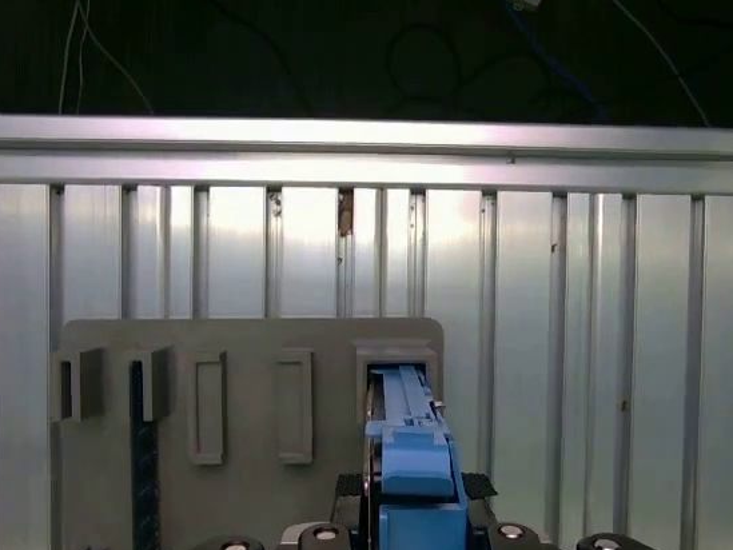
[request] Can you tell if the surface at [369, 295] is closer to the camera than the surface at [367, 72]?
[reply] yes
[request] depth from camera for the surface at [66, 466]
[reply] 28.7 centimeters
[request] What's the camera depth reading for the surface at [223, 227]?
[reply] 29.6 centimeters
[request] Is it the surface at [290, 90] or the surface at [522, 150] that's closer to the camera?
[reply] the surface at [522, 150]
[request] What's the distance from my viewpoint to the surface at [290, 326]?
[reply] 28.6 centimeters
[request] What is the true 3D distance from the surface at [290, 326] to the surface at [66, 466]?
[reply] 14.6 centimeters
